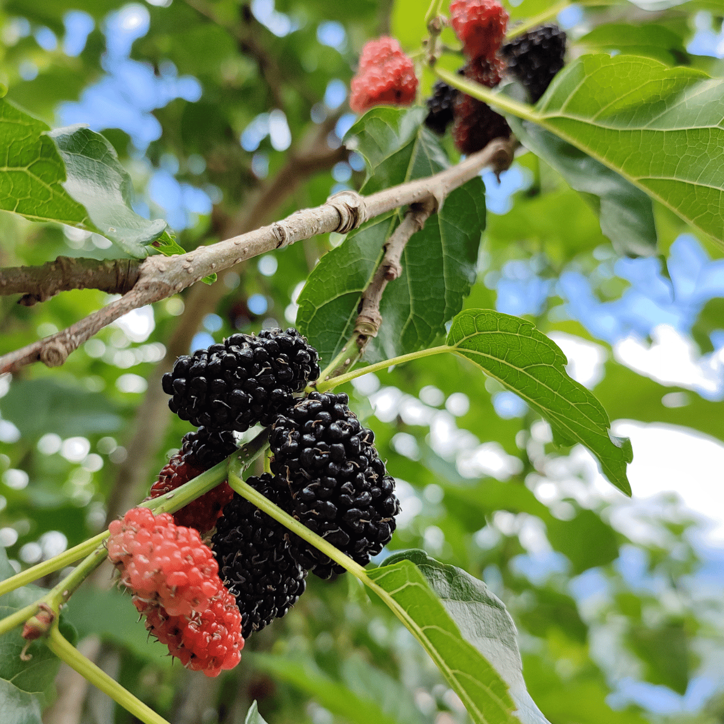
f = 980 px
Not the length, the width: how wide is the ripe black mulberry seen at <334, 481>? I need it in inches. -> Edge to edge, the ripe black mulberry seen at <334, 481> spans 0.5 inches.
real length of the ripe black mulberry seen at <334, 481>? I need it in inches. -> From one end to the other, the ripe black mulberry seen at <334, 481> is roughly 0.9 inches.
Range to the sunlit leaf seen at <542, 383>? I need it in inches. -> The depth at the sunlit leaf seen at <542, 383> is 5.7 inches.
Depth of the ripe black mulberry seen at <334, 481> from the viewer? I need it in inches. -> The ripe black mulberry seen at <334, 481> is at a depth of 5.1 inches.
